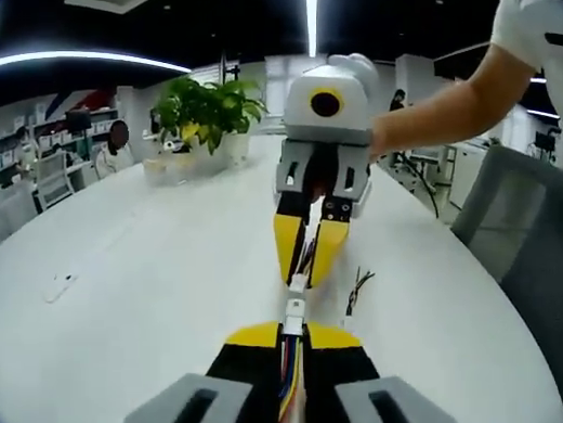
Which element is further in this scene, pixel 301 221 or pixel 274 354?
pixel 301 221

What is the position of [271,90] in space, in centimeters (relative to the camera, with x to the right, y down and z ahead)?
(-30.0, -305.8, 523.0)

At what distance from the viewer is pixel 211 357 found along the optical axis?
0.150 metres

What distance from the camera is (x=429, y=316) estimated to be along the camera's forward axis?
16.8 cm

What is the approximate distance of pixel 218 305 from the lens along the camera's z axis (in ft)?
0.675

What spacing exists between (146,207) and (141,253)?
0.209m

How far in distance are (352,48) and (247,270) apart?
5.713m

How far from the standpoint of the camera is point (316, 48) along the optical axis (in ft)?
14.274

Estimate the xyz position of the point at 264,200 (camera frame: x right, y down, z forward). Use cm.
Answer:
(-3.4, -2.3, 46.1)

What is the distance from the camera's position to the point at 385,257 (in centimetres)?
26.3

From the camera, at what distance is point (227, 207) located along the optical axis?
43.5 centimetres

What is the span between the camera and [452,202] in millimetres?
2437

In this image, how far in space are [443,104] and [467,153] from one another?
2745mm

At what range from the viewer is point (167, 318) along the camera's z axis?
185 mm

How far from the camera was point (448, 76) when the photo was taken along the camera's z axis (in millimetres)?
3612

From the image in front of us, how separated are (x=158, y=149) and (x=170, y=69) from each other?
6.050m

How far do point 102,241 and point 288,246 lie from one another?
1.226ft

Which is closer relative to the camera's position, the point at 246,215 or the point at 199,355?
the point at 199,355

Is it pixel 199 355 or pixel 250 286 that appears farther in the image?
pixel 250 286

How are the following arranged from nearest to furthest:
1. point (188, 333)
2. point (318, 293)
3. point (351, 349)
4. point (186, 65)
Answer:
point (351, 349) < point (188, 333) < point (318, 293) < point (186, 65)

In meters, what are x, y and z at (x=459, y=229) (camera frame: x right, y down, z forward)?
(0.300, 0.029, 0.300)

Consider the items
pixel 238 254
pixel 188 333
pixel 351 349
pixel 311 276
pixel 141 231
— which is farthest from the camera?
pixel 141 231

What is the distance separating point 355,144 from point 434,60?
5.944 meters
